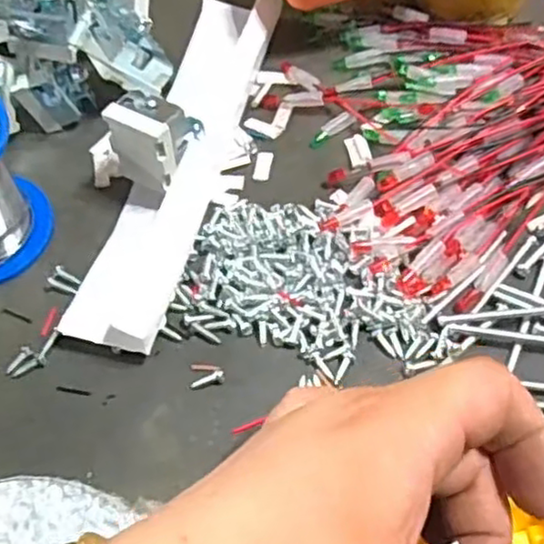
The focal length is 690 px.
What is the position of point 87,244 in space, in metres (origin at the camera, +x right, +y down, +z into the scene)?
(-0.086, -0.012, 0.330)

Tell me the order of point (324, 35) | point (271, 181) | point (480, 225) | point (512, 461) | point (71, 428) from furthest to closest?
1. point (324, 35)
2. point (271, 181)
3. point (480, 225)
4. point (71, 428)
5. point (512, 461)

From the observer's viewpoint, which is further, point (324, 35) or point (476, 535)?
point (324, 35)

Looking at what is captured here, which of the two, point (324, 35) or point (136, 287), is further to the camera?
point (324, 35)

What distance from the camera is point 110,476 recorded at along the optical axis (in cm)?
26.4

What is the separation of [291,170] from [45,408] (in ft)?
0.525

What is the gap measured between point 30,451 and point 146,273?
0.290 ft

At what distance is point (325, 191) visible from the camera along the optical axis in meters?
0.337

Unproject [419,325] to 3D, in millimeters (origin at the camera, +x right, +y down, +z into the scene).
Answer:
(62, 22, 287)

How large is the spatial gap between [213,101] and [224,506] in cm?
25.7

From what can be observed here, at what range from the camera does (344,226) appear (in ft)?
1.037

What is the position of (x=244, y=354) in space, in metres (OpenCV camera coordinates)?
(-0.011, 0.035, 0.288)

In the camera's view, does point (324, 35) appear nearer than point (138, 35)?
No

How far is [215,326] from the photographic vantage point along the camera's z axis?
0.295 m

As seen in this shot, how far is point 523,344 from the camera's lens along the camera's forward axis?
11.03 inches

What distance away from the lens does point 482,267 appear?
0.299m

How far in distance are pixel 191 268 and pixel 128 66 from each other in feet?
0.372

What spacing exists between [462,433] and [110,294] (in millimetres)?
180

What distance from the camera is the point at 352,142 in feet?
1.149

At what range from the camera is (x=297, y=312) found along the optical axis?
29.2cm

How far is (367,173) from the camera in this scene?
1.083ft

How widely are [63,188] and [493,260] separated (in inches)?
8.25

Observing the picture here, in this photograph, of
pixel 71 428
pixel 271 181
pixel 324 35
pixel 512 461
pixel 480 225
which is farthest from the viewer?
pixel 324 35
